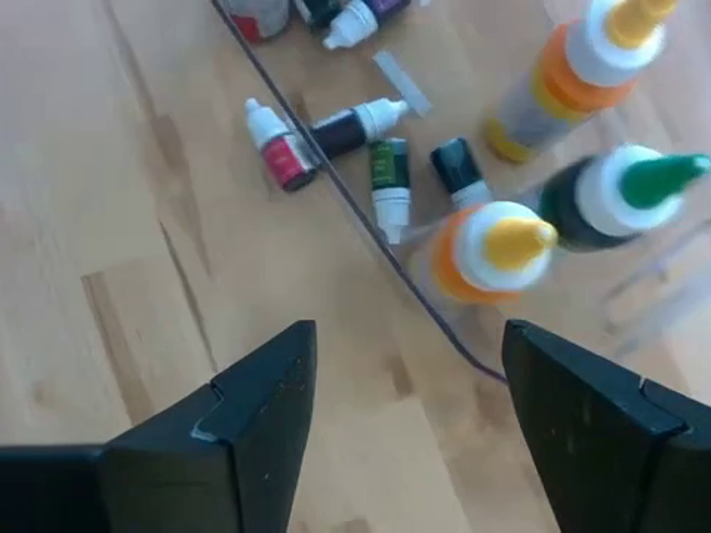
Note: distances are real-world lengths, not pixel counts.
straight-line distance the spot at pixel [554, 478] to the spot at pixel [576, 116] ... 14.6 cm
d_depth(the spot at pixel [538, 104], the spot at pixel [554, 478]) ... 10.4 cm
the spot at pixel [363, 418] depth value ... 23.5 cm
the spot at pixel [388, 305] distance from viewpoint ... 24.0 cm
